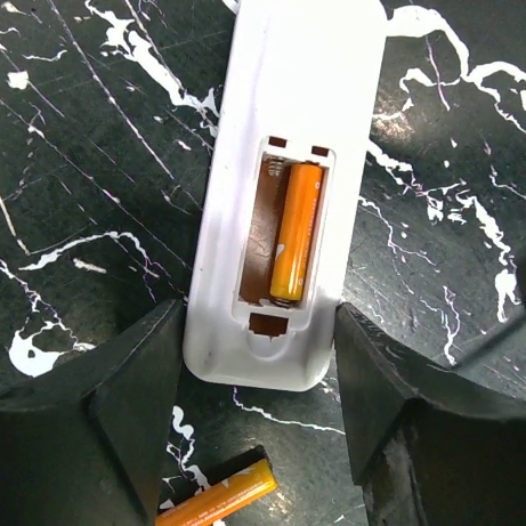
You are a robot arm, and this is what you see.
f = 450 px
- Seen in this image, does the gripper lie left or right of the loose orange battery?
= right
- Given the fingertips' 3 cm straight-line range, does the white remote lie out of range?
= Yes.
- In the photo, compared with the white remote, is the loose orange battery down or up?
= down
